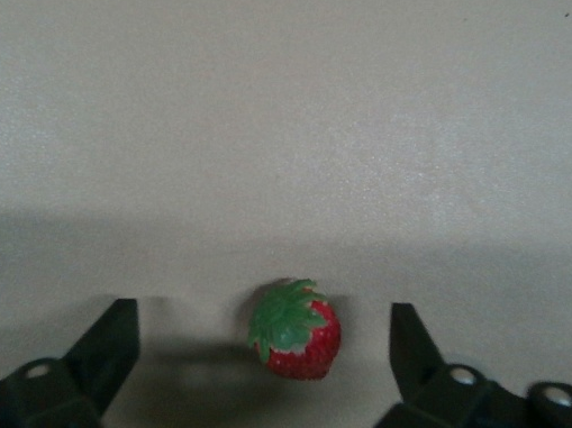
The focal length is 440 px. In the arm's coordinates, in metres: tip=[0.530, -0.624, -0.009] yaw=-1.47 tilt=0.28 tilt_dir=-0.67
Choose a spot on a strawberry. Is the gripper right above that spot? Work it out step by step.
Strawberry: pixel (294, 327)
Where the gripper would land: (265, 327)
Gap right in the image ≈ 0.007 m
Gap up in the image ≈ 0.006 m
Image right, in the arm's axes = (cos(yaw), sin(yaw)) = (cos(-1.47), sin(-1.47)) = (0.101, -0.995)
Image up, in the arm's axes = (-sin(yaw), cos(yaw)) = (0.995, 0.101)
Move = gap right · image right + gap up · image up = 0.007 · (0.101, -0.995) + 0.006 · (0.995, 0.101) = (0.007, -0.006) m
Goal = tip + move = (0.530, -0.624) + (0.007, -0.006) = (0.537, -0.630) m
Distance to move = √(0.007² + (-0.006)²) = 0.009 m
Lined up (within 0.02 m)? 0.009 < 0.02, so yes
